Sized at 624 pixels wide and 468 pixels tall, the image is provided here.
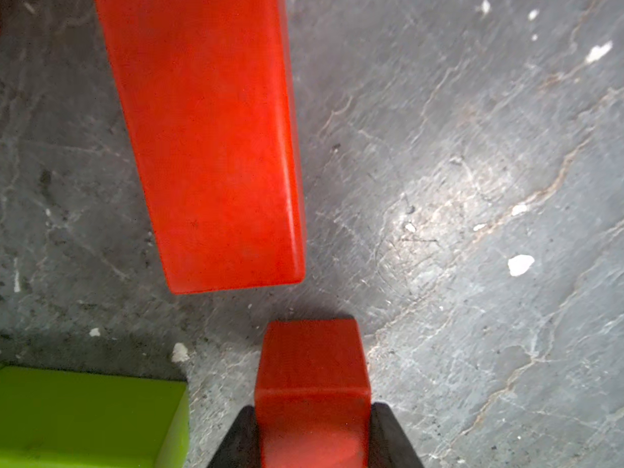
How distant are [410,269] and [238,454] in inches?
2.58

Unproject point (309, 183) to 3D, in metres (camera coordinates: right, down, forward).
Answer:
(-0.001, -0.013, 0.095)

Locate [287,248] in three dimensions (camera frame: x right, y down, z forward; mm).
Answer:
(-5, 3, 69)

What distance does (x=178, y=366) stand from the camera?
0.115 metres

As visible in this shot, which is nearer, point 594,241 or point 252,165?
point 252,165

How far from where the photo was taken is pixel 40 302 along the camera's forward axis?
0.106 m

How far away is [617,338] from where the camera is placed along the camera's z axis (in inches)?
4.46

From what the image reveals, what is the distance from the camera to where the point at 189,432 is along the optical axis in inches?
4.92

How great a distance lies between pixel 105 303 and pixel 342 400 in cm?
7.8

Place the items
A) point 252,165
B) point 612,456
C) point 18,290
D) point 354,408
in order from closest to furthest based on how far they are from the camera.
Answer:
1. point 252,165
2. point 354,408
3. point 18,290
4. point 612,456

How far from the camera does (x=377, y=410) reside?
8.8cm

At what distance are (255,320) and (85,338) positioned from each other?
0.185 ft

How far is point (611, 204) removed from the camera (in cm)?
9.8

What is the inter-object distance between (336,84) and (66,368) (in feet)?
0.401

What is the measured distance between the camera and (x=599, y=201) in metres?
0.097

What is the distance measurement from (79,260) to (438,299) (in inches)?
4.36

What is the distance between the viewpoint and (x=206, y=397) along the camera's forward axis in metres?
0.120

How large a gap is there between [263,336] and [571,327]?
0.336ft

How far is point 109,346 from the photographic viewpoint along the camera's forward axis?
0.367 feet

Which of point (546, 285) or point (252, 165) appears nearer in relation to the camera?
point (252, 165)

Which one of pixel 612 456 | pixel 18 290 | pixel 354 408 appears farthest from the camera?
pixel 612 456

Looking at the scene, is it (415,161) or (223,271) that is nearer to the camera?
(223,271)

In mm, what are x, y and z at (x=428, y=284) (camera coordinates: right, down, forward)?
(37, 15, 105)
